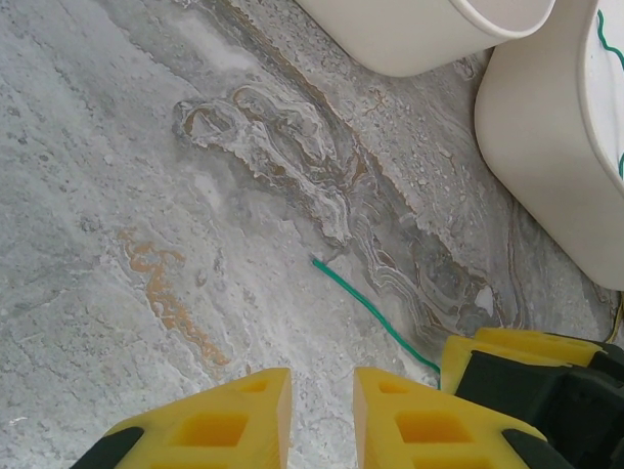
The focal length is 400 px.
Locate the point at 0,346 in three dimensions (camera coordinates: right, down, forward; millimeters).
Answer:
(-105, 38, 135)

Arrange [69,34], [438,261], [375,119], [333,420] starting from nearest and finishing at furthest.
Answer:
[69,34], [333,420], [375,119], [438,261]

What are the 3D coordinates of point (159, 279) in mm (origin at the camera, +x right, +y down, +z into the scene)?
(-62, 18, 162)

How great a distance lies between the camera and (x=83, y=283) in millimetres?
148

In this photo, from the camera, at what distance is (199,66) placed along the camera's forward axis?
0.575ft

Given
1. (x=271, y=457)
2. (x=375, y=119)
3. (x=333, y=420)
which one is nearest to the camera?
(x=271, y=457)

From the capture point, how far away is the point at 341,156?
8.38 inches

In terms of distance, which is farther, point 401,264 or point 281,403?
point 401,264

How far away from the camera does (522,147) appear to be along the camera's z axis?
23.8 cm

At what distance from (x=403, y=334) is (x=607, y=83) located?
1.103 feet

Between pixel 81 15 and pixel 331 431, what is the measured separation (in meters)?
0.214

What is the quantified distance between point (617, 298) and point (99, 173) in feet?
1.457

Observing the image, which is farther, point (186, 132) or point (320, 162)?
point (320, 162)

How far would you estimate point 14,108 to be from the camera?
14.0cm

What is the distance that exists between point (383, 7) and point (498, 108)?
11.4cm

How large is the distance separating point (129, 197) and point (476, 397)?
172 mm

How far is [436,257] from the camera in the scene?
0.814 ft

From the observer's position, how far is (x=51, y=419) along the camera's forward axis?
0.141 meters

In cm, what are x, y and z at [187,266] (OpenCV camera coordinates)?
(-5.2, 1.3, 16.9)

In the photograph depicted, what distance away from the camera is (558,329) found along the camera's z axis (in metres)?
0.319

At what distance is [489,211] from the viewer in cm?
27.9

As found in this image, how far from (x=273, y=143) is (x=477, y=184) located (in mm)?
154

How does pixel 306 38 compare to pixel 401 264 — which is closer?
pixel 306 38
